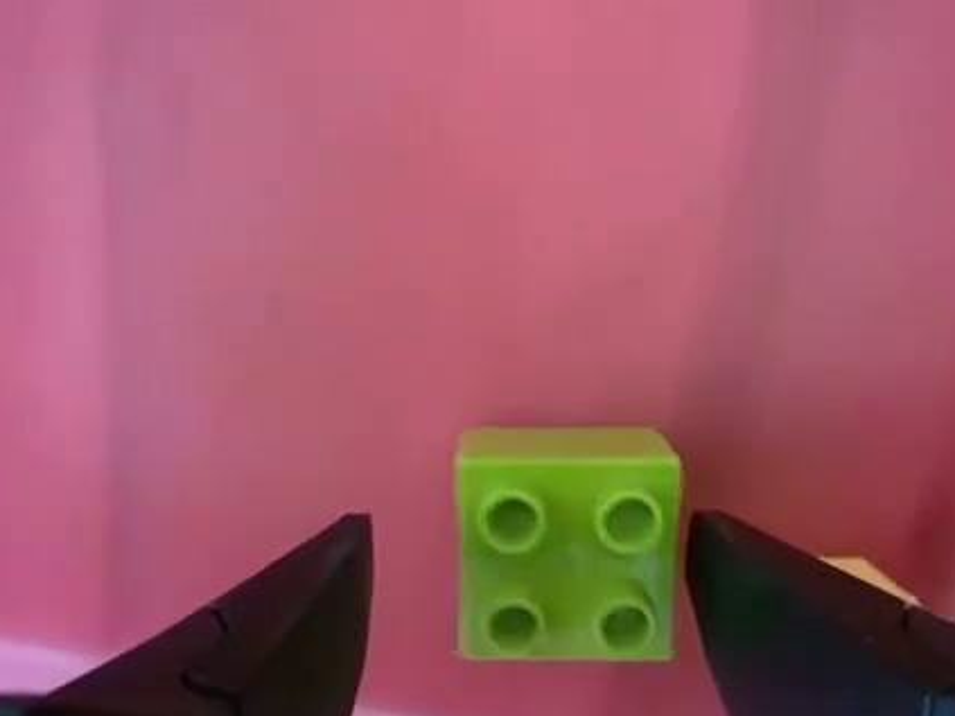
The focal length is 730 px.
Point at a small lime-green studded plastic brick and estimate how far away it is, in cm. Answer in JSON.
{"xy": [570, 493], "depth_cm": 10.7}
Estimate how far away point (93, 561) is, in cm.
13.6
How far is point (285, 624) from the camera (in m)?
0.071
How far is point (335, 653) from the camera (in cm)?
8.5
